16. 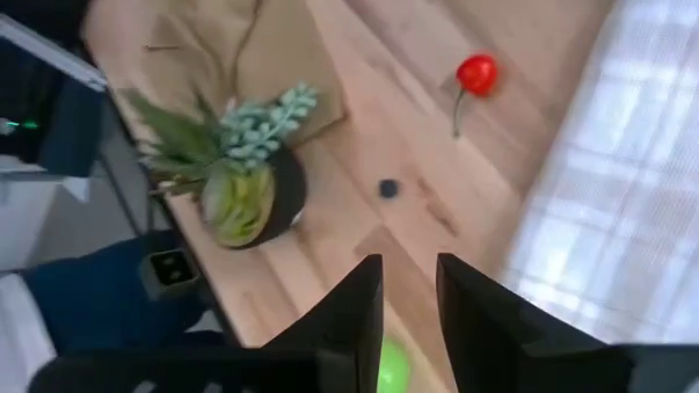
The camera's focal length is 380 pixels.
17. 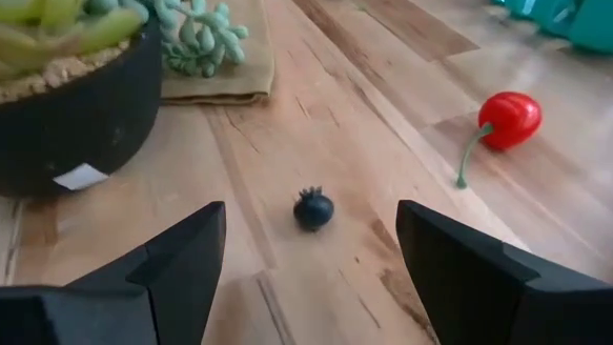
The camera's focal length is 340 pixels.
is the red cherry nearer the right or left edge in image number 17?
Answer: Right
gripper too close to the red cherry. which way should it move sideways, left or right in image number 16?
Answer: Left
